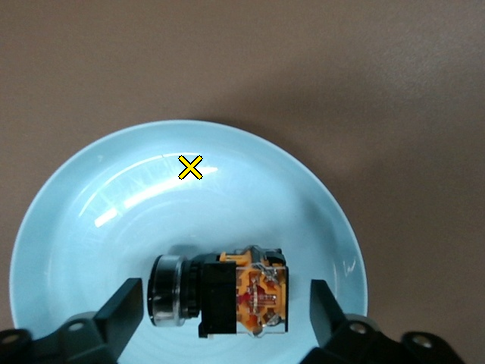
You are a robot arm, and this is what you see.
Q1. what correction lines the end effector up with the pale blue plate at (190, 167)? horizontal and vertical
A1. 0.018m left, then 0.072m up.

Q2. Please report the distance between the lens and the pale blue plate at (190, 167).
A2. ~0.153m.

